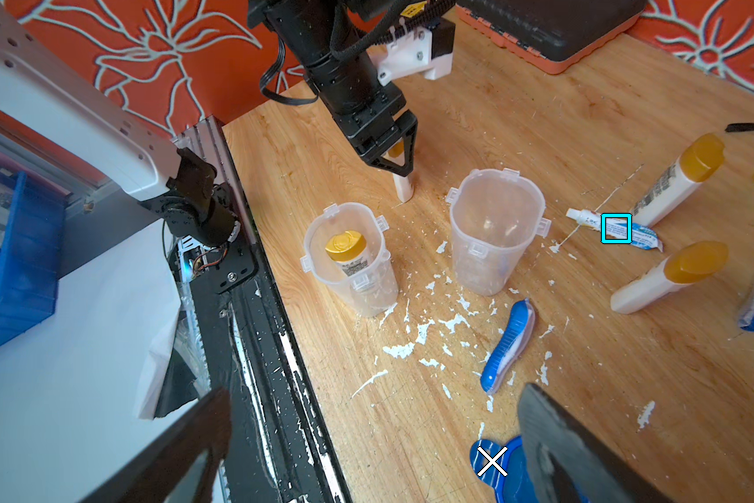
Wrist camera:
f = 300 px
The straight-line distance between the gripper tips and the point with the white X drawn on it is 0.28 m.
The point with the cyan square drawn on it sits 0.36 m from the camera.
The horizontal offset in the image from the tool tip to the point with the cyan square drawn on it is 0.29 m right.
